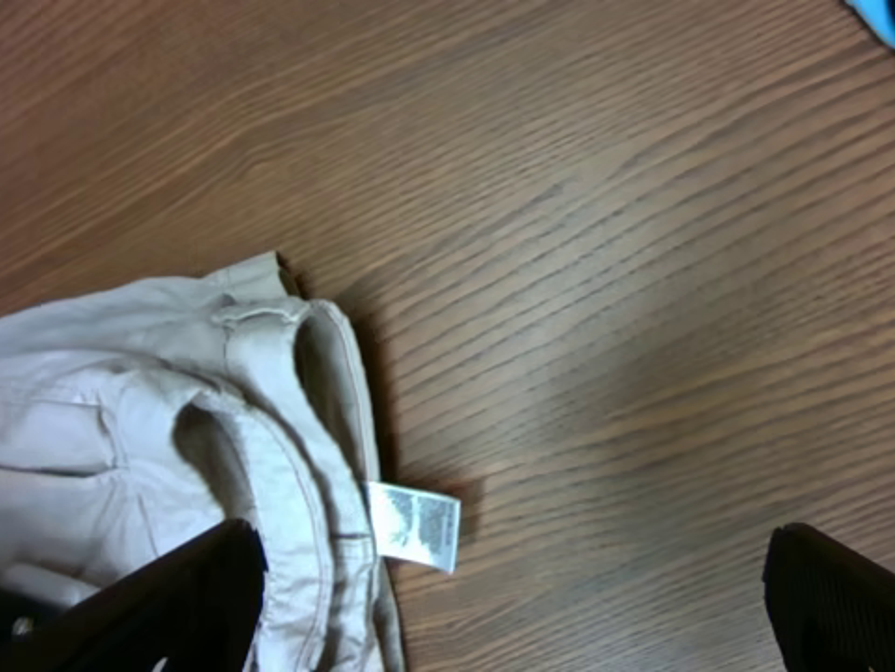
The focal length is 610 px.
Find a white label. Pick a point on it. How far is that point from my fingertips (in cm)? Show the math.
Where the fingertips would meet: pixel (511, 556), depth: about 9.5 cm
White label: pixel (413, 514), depth: about 32.1 cm
Ahead = object depth - fingertip depth = 32.1 - 9.5 = 22.6 cm
Right of the fingertips: about -5.3 cm
Down from the fingertips: about 6.1 cm
Distance = sqrt(ahead^2 + right^2 + down^2) = sqrt(22.6^2 + (-5.3)^2 + 6.1^2) = 24.0 cm
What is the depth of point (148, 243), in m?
0.350
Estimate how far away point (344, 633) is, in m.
0.323
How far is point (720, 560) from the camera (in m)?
0.305
